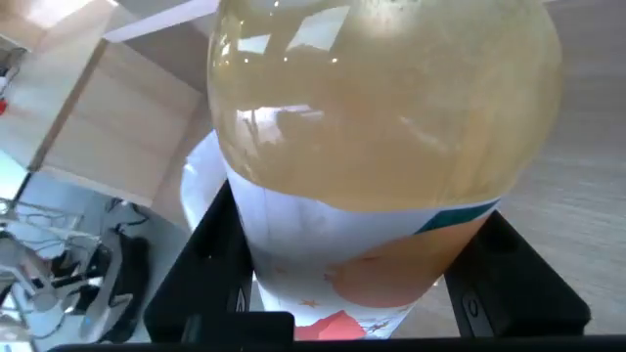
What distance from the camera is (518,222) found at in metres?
0.311

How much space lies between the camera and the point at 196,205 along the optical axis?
0.533 m

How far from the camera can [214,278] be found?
0.075 m

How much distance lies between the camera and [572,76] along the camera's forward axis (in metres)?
0.324

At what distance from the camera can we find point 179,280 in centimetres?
7.5

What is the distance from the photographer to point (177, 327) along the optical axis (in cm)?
6.5

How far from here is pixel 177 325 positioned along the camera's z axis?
65 millimetres

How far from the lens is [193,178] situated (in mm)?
534
